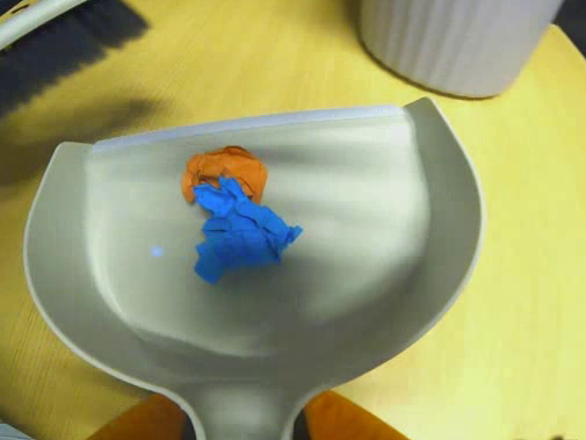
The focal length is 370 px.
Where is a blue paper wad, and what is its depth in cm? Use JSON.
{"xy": [243, 233], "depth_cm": 17.5}
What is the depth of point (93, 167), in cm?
19.8
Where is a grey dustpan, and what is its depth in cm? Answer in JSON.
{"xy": [359, 257], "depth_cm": 16.4}
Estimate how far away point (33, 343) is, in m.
0.211
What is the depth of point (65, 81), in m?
0.352
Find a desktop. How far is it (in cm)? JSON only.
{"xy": [544, 257], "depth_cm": 19.2}
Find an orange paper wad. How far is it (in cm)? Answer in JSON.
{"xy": [223, 170], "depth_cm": 18.4}
